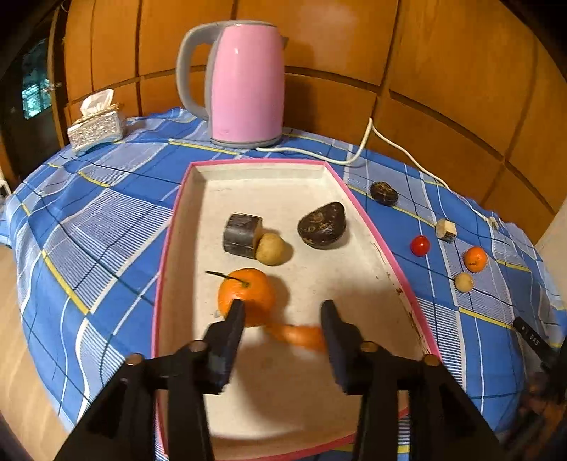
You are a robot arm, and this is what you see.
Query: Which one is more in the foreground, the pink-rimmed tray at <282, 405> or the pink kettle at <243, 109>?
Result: The pink-rimmed tray
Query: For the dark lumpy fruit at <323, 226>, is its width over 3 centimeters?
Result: Yes
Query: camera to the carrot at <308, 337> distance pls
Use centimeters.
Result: ~14.2 centimeters
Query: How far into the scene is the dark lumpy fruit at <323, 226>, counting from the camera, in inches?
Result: ~7.6 inches
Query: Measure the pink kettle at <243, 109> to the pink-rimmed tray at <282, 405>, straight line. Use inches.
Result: ~15.2 inches
